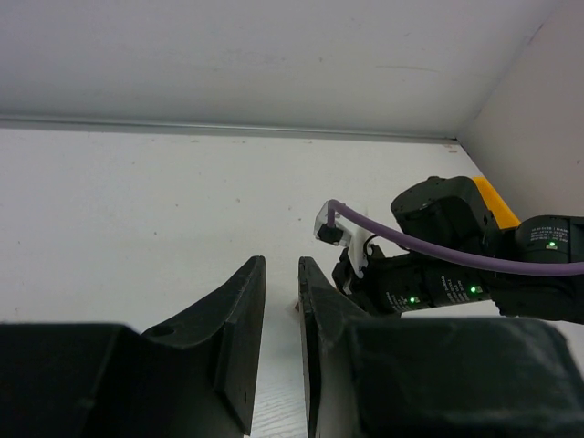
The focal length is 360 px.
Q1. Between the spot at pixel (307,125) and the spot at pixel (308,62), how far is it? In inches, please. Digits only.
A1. 6

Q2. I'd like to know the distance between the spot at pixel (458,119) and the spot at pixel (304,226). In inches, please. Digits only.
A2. 22

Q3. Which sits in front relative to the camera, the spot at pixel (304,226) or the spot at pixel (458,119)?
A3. spot at pixel (304,226)

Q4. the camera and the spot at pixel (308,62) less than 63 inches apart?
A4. Yes

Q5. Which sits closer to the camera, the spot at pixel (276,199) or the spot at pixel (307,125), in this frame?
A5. spot at pixel (276,199)

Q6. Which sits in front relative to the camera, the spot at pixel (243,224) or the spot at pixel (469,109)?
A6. spot at pixel (243,224)

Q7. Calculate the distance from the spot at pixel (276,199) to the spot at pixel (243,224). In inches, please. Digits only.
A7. 3

